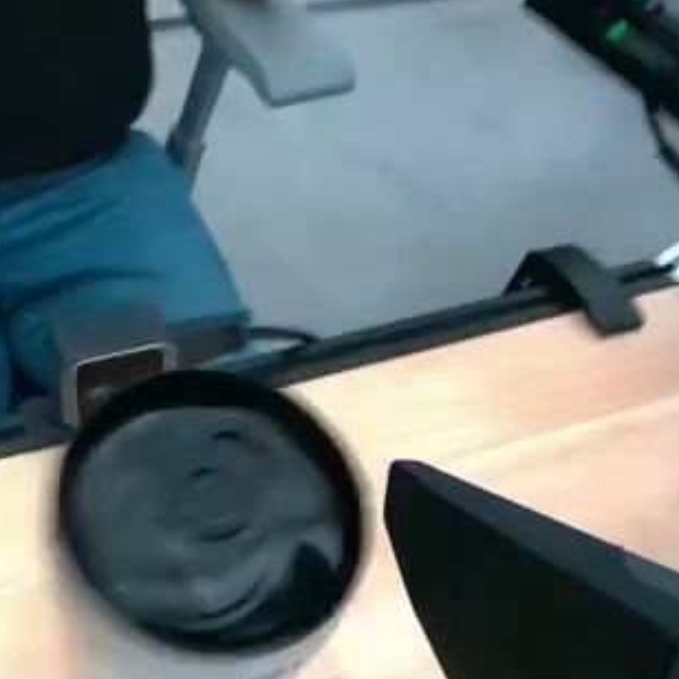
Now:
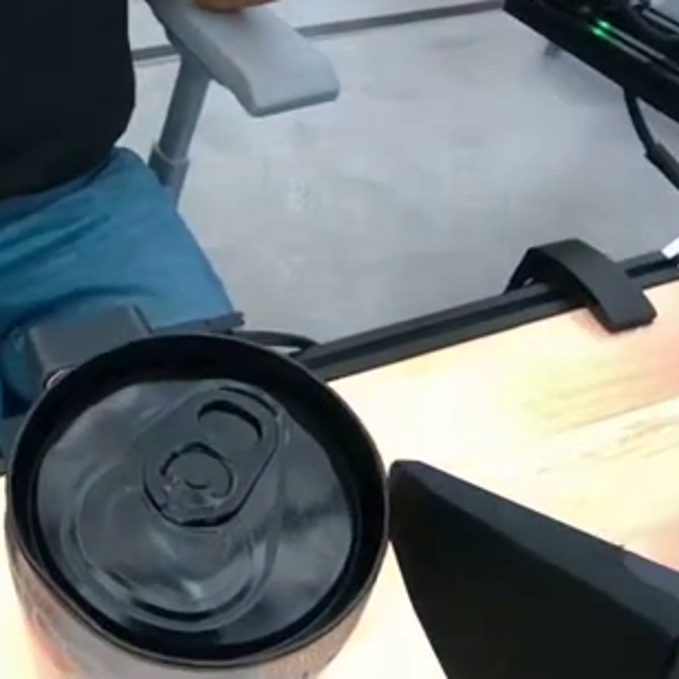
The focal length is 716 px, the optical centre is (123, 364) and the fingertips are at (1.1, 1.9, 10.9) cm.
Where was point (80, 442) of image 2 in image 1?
[106, 464]
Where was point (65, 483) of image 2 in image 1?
[91, 501]
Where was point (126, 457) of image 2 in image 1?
[149, 478]
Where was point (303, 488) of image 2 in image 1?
[299, 503]
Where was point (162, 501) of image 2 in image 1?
[178, 517]
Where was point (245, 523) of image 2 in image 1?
[253, 534]
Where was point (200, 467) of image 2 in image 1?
[213, 488]
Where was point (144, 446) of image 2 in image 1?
[162, 471]
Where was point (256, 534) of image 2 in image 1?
[261, 543]
